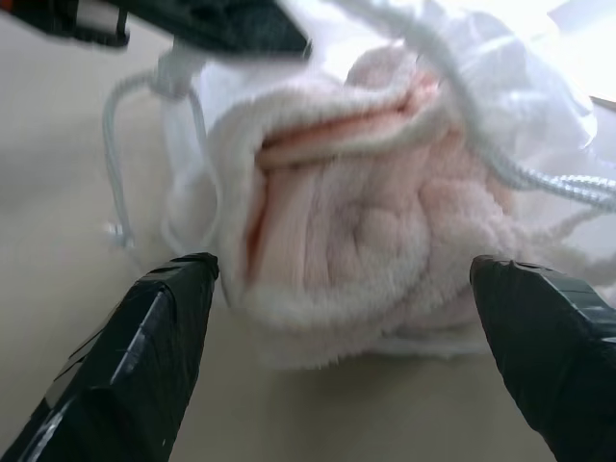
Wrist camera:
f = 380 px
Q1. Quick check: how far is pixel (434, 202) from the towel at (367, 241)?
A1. About 0.9 inches apart.

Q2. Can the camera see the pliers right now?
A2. Nope

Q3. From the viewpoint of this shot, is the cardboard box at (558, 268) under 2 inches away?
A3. I can't find the cardboard box in this picture.

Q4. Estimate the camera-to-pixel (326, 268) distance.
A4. 3.8 inches from the camera.

